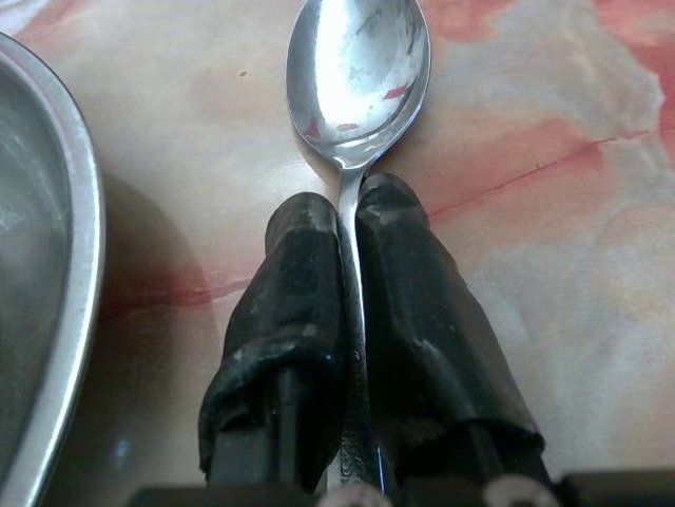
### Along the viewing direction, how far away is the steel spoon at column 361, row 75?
Roughly 4.5 inches from the viewpoint.

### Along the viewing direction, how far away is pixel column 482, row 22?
Roughly 5.2 inches from the viewpoint.

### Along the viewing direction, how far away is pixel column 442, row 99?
Roughly 4.7 inches from the viewpoint.

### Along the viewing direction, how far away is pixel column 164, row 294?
Roughly 3.9 inches from the viewpoint.

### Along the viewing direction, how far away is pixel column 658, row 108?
Roughly 4.5 inches from the viewpoint.

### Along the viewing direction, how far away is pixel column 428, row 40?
Roughly 4.7 inches from the viewpoint.

